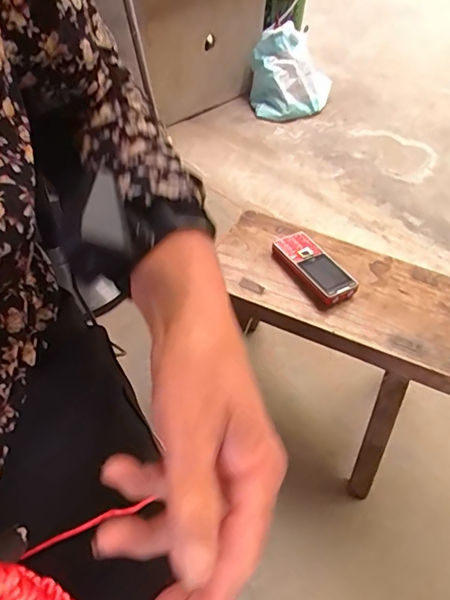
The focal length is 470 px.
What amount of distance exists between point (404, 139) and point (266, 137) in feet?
1.61

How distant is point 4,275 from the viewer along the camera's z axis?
23.2 cm

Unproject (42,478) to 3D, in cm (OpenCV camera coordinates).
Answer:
(-12.2, 12.0, 31.6)

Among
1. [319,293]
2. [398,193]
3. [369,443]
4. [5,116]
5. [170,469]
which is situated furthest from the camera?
[398,193]

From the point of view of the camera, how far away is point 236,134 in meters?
1.58

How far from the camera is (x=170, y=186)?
0.29 metres

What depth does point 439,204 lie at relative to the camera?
136.6cm

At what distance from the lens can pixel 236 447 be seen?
213 millimetres

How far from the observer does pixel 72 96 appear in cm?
30.0

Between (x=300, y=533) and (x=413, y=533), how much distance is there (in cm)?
17.2

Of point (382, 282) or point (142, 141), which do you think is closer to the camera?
point (142, 141)

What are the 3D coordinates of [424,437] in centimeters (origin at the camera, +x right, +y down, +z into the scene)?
(33.9, 23.5, 80.1)

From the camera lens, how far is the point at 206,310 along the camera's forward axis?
0.24 meters

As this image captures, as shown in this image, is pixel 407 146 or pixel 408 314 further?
pixel 407 146

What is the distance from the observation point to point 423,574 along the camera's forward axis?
68.5cm

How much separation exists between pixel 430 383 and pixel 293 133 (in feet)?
3.95

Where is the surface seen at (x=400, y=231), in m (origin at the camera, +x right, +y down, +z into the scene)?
(0.485, -0.190, 1.300)

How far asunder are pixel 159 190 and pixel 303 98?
4.905 ft

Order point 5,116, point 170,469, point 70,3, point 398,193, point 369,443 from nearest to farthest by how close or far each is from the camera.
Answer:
point 170,469
point 5,116
point 70,3
point 369,443
point 398,193

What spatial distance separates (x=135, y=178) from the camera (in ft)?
0.96

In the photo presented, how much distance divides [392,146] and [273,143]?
44.3cm

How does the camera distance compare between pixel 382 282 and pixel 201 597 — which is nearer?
pixel 201 597

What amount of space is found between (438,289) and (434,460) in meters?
0.32
